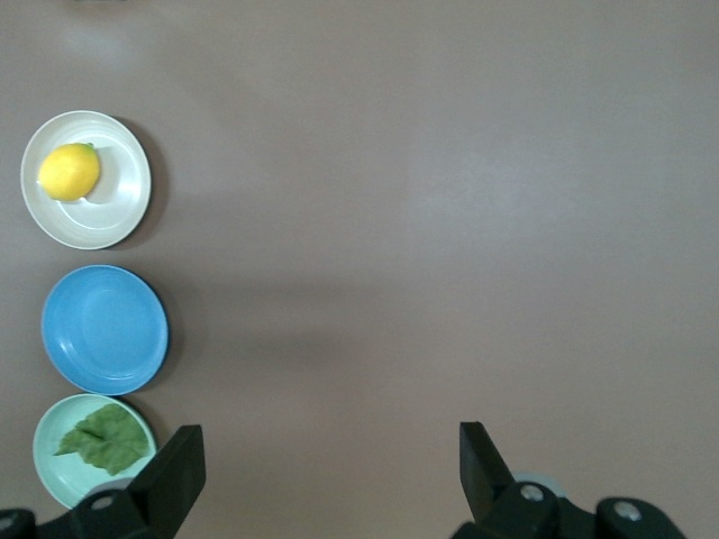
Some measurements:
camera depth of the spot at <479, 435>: 13.4 centimeters
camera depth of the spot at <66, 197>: 59.9 centimeters
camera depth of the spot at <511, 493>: 10.6 centimeters
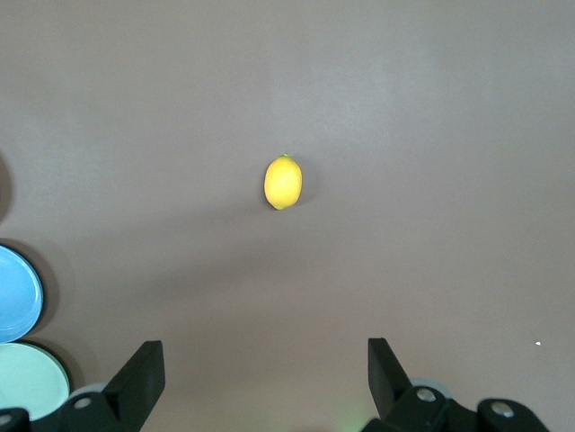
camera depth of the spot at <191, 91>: 58.8 centimeters
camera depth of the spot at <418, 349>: 67.0 centimeters
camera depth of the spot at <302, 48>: 57.3 centimeters
